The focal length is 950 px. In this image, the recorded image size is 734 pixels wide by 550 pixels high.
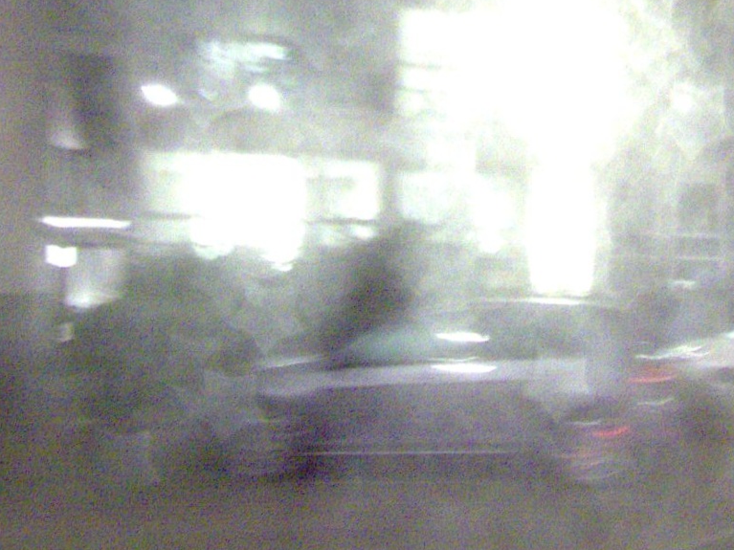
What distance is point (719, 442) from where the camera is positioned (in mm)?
9158

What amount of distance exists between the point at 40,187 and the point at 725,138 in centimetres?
1619

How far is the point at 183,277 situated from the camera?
16430mm

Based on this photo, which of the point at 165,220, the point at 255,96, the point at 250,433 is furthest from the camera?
the point at 165,220

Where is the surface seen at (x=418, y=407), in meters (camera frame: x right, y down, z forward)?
(0.42, 1.02, 7.53)

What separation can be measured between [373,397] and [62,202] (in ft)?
46.8

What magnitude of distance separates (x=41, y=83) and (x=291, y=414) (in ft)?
42.3

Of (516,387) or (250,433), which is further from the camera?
(250,433)

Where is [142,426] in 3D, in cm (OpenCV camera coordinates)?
(-244, 159, 1059)

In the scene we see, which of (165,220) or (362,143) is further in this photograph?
(165,220)

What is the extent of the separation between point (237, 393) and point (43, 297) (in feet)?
40.8

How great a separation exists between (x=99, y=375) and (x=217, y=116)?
9736 millimetres

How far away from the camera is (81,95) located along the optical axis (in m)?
27.2

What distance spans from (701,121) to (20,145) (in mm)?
16398

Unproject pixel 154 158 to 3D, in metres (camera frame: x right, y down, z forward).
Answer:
(-4.92, -2.63, 22.67)

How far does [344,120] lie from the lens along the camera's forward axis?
20.3 meters

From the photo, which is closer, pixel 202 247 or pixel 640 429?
pixel 640 429

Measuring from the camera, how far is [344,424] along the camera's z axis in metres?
7.71

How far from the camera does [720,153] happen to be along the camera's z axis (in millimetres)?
23490

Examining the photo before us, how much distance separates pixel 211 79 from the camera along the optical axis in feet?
65.2

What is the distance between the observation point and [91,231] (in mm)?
18939

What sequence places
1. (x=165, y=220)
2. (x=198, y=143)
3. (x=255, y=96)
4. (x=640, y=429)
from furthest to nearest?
(x=165, y=220), (x=255, y=96), (x=198, y=143), (x=640, y=429)

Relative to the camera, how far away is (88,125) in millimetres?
23453
